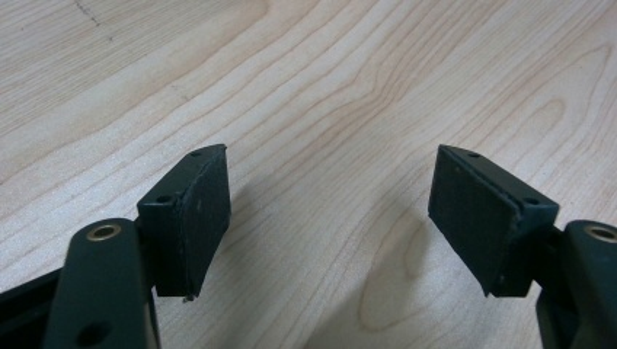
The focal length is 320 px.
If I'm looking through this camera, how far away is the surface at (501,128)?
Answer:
12.6 centimeters
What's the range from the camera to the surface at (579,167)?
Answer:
12.1 centimeters
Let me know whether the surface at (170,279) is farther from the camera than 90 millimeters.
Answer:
No
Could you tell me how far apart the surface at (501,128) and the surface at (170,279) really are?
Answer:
12.9 centimeters
